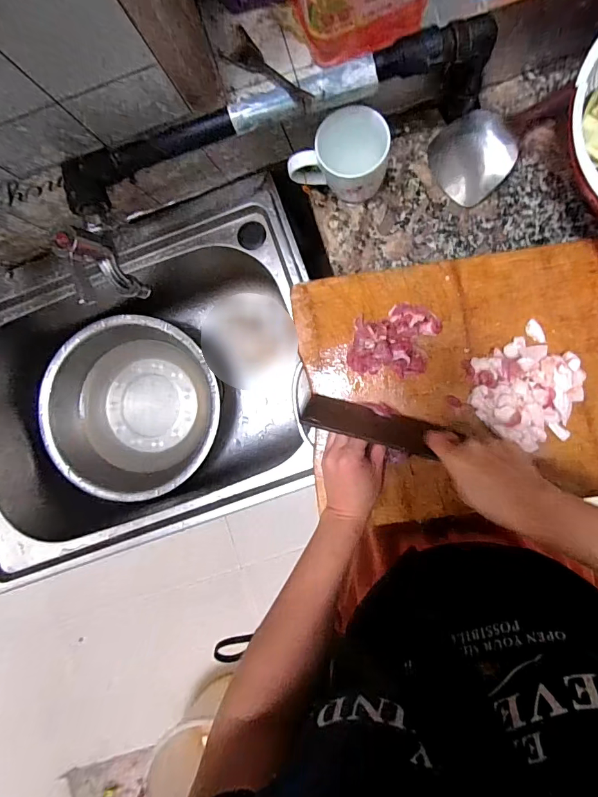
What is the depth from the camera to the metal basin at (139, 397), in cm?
69.4
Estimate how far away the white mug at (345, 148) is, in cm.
48.7
